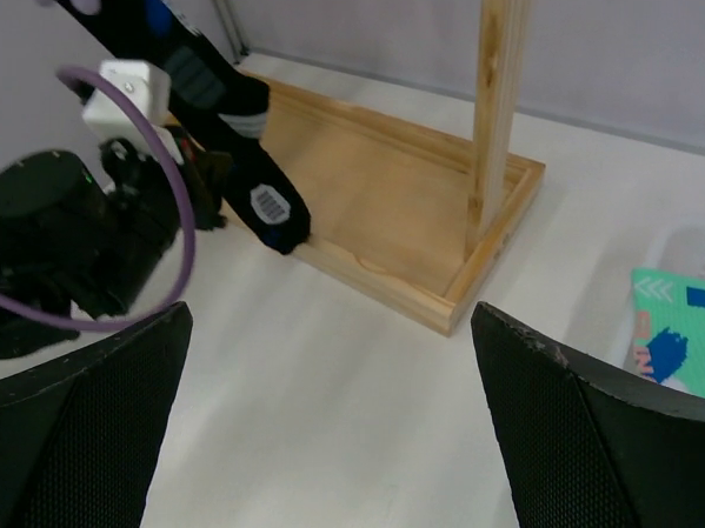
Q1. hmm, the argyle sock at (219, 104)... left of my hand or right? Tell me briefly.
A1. The answer is left.

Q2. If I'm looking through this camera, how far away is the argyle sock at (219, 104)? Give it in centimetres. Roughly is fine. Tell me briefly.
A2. The camera is 44 centimeters from the argyle sock at (219, 104).

